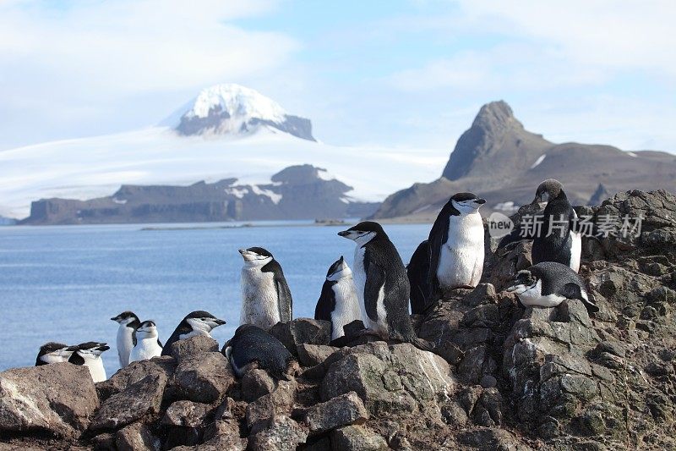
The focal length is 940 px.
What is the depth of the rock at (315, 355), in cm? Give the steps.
Edges: (296, 346), (338, 349)
Real size ≈ 38.0 cm
Size in the image = √((338 - 296)² + (349 - 346)²) = 42 px
Depth = focal length × real size / size in the image = 940 × 38.0 / 42 = 850.5 cm
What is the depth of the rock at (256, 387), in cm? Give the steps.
Edges: (242, 397), (275, 381)
Real size ≈ 30.7 cm
Size in the image = √((275 - 242)² + (397 - 381)²) = 37 px
Depth = focal length × real size / size in the image = 940 × 30.7 / 37 = 779.9 cm
